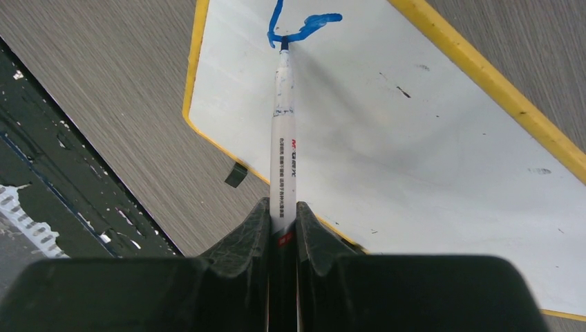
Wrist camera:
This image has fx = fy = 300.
Prompt: Which has the lower depth value, the white marker or the whiteboard?
Response: the white marker

Prompt: Estimate the actual length of the white marker.
Response: 8.4 centimetres

Prompt: How far does the camera sit from the blue stroke?
Response: 11.3 centimetres

